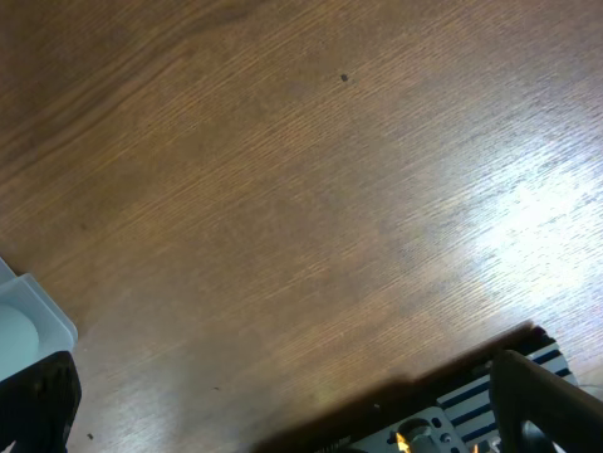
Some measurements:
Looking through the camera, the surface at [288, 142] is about 29.1 cm away.
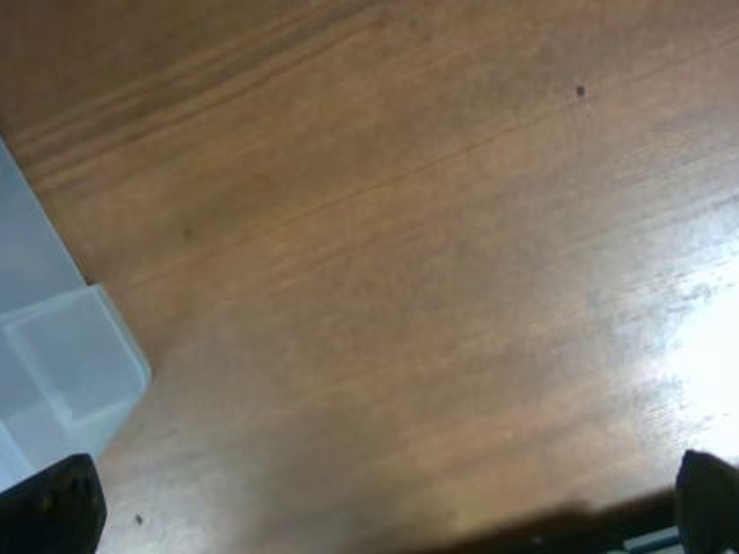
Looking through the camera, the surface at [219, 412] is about 35.7 cm away.
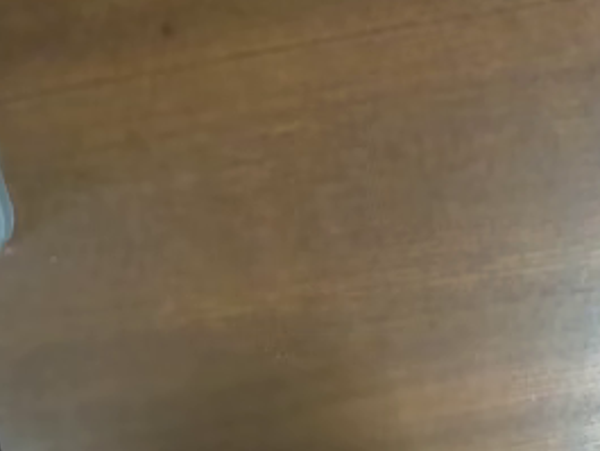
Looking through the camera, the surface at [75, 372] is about 34.3 cm away.
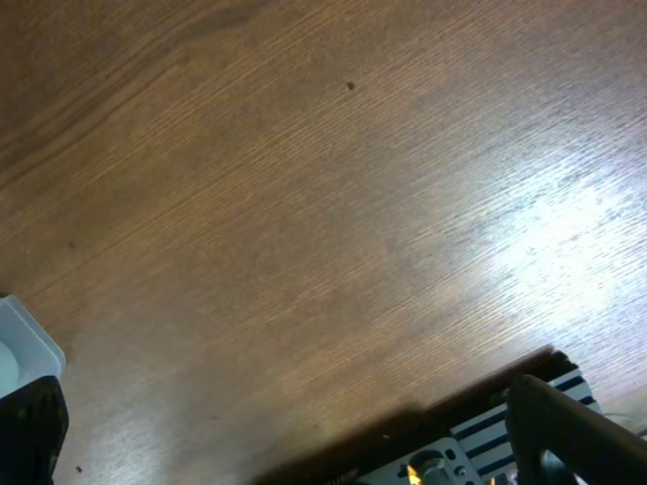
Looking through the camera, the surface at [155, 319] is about 32.0 cm away.
